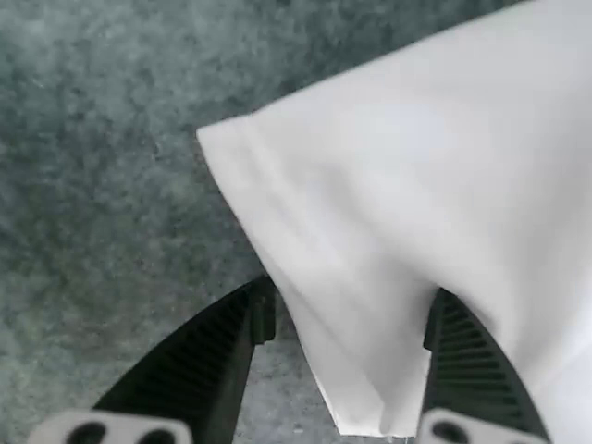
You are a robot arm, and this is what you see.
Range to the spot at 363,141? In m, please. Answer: Around 0.096 m
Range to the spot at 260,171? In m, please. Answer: Around 0.104 m
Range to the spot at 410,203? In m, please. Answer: Around 0.104 m
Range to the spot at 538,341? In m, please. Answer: Around 0.119 m
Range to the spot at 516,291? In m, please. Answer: Around 0.112 m
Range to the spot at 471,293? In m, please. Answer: Around 0.114 m
